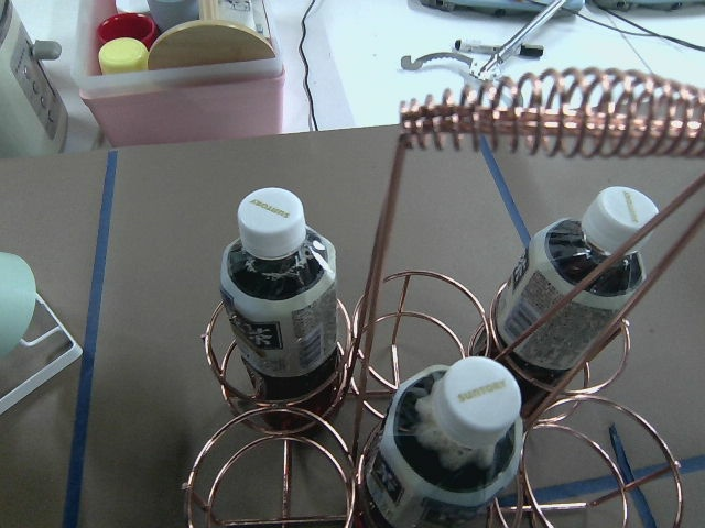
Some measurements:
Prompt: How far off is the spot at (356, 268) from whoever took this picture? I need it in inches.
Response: Depth: 18.7 inches.

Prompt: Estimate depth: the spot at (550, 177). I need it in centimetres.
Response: Around 55.3 centimetres.

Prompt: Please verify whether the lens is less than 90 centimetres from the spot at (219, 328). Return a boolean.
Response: true

